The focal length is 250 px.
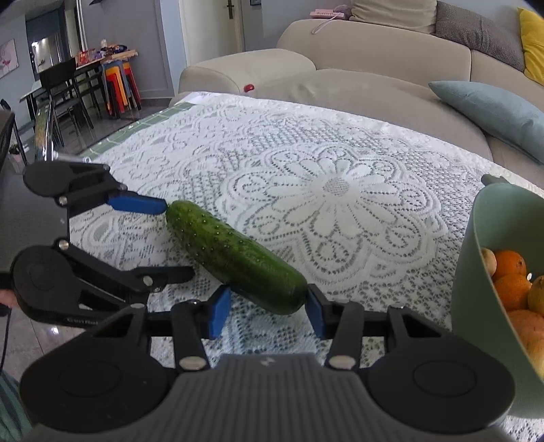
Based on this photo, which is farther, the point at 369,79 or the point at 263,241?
the point at 369,79

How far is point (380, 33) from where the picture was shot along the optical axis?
32.81 inches

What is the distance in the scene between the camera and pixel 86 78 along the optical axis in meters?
2.10

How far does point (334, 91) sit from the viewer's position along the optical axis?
1.957 ft

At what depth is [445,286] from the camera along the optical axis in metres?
0.17

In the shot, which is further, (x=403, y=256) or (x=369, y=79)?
(x=369, y=79)

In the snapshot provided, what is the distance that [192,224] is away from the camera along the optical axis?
167mm

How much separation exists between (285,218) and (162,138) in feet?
1.06

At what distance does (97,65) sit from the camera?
191.3 centimetres

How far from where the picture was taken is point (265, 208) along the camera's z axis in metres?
0.26

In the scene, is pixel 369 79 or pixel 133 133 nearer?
pixel 133 133

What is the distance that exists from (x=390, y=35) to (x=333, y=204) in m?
1.14

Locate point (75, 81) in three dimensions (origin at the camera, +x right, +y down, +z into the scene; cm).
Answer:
(-217.9, -166.9, 188.8)

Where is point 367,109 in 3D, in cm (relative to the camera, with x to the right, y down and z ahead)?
(22.5, -27.1, 50.4)

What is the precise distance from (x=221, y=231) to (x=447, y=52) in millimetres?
1257

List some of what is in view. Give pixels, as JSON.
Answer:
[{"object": "oranges", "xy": [510, 275]}]

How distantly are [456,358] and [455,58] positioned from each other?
127.2 cm

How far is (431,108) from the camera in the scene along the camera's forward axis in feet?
1.69
